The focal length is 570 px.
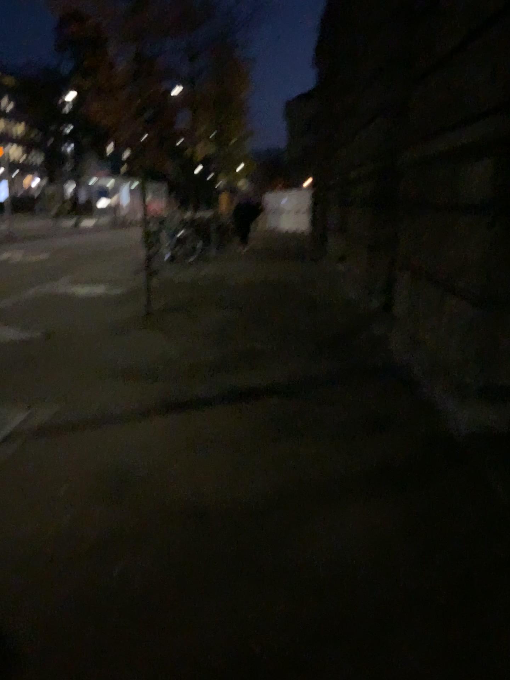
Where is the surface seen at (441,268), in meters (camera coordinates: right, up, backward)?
(1.28, 0.44, -3.90)

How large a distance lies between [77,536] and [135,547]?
26 cm

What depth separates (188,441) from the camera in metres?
3.22

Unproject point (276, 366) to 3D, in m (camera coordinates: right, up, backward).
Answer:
(0.18, -0.28, -4.67)

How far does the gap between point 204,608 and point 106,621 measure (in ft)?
1.04

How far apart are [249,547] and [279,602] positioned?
0.33m

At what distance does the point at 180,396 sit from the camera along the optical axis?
3.97 metres

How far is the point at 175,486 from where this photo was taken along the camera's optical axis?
2.70 meters

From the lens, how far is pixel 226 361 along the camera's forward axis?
480 cm

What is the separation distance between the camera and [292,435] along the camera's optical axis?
3322 mm

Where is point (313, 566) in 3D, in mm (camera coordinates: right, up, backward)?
(222, -871, -2127)

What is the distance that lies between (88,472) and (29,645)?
3.75ft

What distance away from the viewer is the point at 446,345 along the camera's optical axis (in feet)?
12.2

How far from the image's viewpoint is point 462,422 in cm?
342

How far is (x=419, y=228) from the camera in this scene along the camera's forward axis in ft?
14.9

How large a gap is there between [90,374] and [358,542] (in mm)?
2803

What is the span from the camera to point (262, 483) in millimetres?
2742
